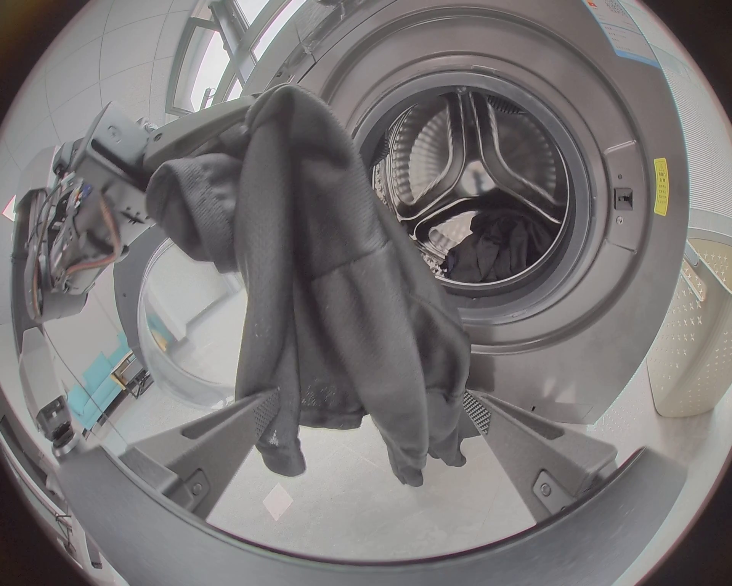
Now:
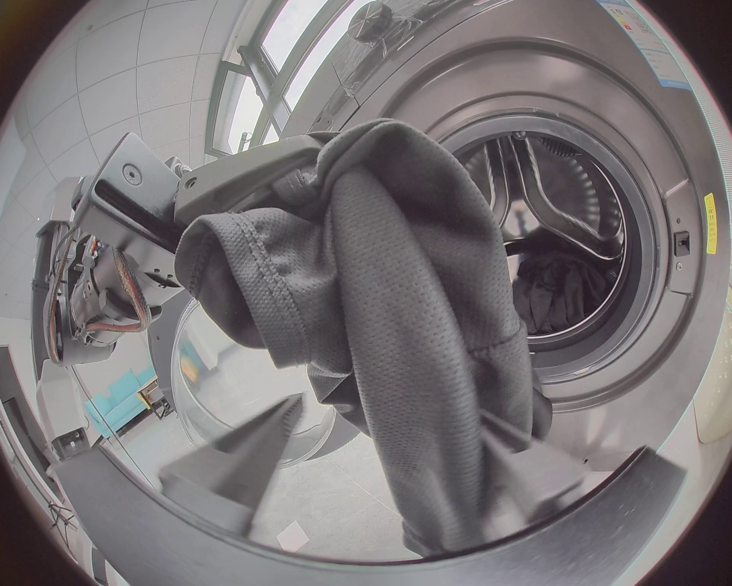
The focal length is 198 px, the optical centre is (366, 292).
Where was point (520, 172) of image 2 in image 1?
[479, 136]
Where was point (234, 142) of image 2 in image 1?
[196, 99]
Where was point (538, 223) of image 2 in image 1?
[493, 184]
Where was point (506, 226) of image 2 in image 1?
[462, 184]
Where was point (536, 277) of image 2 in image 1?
[485, 231]
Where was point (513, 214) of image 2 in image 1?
[470, 174]
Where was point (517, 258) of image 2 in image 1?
[471, 214]
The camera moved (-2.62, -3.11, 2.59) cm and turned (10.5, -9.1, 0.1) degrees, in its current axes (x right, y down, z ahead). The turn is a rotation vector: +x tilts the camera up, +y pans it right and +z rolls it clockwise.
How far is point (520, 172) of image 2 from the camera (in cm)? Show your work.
Same point in image 1: (479, 136)
Lens distortion: too large to triangulate
Estimated depth ~ 30.3 cm
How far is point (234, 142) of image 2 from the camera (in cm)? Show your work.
Same point in image 1: (196, 99)
Lens distortion: too large to triangulate
Estimated depth ~ 181.3 cm
